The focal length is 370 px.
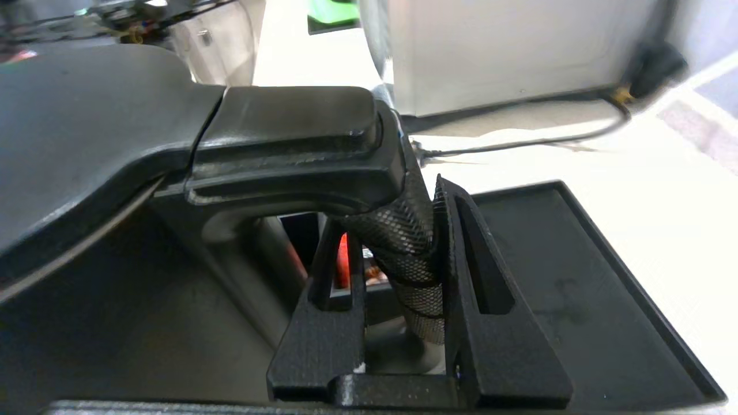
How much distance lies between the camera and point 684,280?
1.151 feet

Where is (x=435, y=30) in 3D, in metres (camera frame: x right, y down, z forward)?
(0.077, -0.215, 0.444)

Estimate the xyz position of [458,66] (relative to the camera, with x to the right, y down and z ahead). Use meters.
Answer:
(0.112, -0.186, 0.481)

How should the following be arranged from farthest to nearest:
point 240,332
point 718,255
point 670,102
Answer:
1. point 670,102
2. point 718,255
3. point 240,332

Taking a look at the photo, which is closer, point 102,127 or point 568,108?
point 102,127

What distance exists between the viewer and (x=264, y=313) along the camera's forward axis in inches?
5.06

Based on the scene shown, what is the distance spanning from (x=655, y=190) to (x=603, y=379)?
10.20 inches

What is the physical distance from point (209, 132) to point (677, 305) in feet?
1.361

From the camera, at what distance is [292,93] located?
4.41 inches

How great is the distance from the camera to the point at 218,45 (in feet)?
4.626

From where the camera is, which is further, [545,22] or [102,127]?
[545,22]

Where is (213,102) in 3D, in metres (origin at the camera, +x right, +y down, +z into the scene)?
(-0.045, -0.030, 0.105)

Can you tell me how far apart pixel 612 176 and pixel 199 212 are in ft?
1.627

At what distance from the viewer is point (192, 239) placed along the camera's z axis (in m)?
0.099

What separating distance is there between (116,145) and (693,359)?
39.5cm

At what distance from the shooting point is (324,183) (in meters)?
0.095

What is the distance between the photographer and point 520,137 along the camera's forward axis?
510 mm

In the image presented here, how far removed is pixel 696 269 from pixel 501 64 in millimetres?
319

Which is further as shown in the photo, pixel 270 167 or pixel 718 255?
pixel 718 255

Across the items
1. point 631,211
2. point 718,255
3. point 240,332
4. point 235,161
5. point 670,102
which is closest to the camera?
point 235,161

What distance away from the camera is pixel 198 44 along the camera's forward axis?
1.368 metres

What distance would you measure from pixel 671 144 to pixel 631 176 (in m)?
0.093

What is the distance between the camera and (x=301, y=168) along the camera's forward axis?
0.092m
